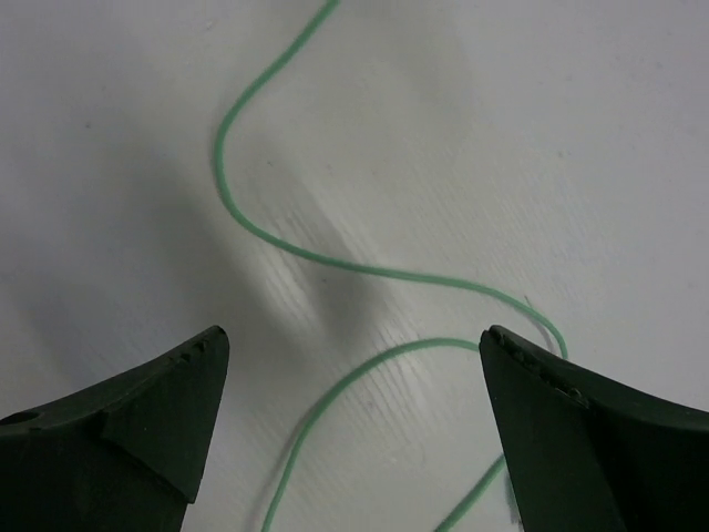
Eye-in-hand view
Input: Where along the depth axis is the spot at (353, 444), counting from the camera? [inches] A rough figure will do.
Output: 8 in, roughly.
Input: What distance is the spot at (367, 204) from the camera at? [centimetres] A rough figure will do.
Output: Somewhere near 21 cm.
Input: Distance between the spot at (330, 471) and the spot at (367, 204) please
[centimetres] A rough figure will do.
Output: Roughly 13 cm in a straight line.
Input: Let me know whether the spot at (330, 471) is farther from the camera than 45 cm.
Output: no
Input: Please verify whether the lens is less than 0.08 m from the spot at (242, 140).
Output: no
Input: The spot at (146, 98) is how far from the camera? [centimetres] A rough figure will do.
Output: 18 cm, roughly.
